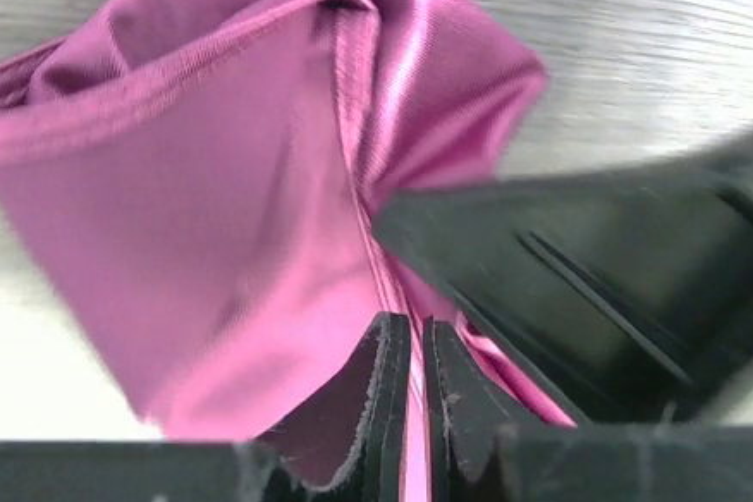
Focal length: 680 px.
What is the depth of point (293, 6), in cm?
14.5
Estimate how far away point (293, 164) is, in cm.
16.4
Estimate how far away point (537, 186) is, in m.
0.15
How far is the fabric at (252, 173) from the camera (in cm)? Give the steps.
Real size ≈ 12.2 cm
Opposite edges: (58, 289), (499, 27)
Size in the image = √((499 − 58)² + (289 − 27)²) = 513 px
Distance from the camera = focal length × real size / size in the image = 680 × 12.2 / 513 = 16.2 cm
